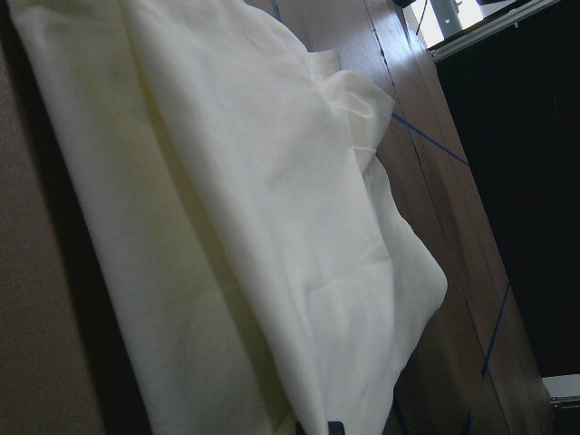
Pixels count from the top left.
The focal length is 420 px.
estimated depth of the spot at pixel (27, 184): 12.6 centimeters
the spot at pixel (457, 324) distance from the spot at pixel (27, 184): 52.4 centimeters
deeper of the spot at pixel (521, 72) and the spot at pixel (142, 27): the spot at pixel (521, 72)
